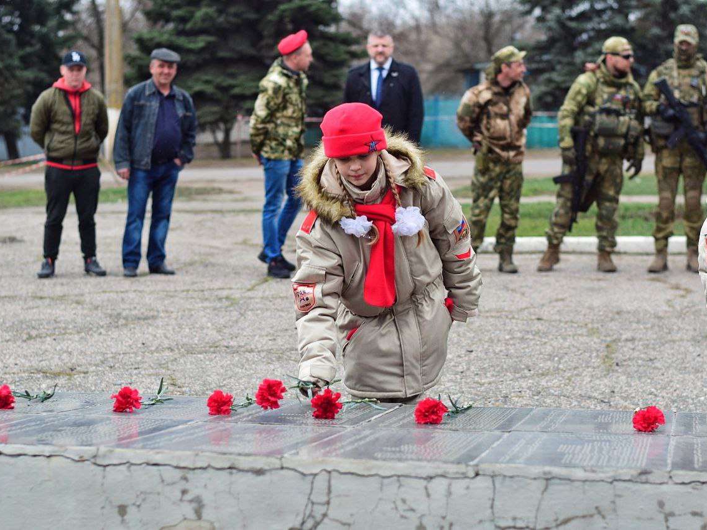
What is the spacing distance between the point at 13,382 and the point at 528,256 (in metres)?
6.30

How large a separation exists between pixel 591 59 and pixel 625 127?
25.9 meters

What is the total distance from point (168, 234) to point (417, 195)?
9116mm

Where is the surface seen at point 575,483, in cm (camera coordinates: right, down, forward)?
(56, 56, 260)

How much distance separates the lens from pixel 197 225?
1368 centimetres

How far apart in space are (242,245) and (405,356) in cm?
783

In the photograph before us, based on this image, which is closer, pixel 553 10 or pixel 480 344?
pixel 480 344

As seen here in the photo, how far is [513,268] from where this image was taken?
936cm

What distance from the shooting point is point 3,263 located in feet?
33.6

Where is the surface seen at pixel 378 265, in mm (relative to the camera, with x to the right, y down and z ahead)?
(91, 2, 3738)

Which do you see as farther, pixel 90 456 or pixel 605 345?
pixel 605 345

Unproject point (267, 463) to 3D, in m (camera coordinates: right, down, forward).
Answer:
(-0.23, 0.54, 2.80)

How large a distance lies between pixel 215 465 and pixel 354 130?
1.36 metres

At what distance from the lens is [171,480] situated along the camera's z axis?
2.84m

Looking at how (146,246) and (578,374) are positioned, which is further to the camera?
(146,246)

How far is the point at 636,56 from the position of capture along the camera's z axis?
114 ft

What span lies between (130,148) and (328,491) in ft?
22.5

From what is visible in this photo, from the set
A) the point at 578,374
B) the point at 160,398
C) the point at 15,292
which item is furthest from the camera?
the point at 15,292

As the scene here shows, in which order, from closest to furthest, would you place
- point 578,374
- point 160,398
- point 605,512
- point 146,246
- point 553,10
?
point 605,512
point 160,398
point 578,374
point 146,246
point 553,10

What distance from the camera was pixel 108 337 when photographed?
6.74m

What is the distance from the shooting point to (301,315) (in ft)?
12.2

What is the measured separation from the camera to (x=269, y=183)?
29.3 ft

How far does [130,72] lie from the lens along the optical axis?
3009 centimetres
